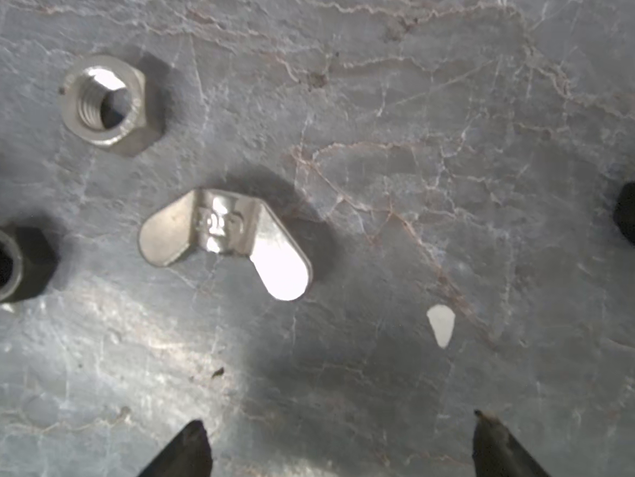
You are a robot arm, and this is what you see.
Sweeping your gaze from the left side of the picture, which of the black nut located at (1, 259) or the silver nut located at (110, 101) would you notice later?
the silver nut
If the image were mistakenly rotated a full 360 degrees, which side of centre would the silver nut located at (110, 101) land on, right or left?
left
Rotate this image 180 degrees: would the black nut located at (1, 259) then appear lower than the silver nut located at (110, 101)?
no
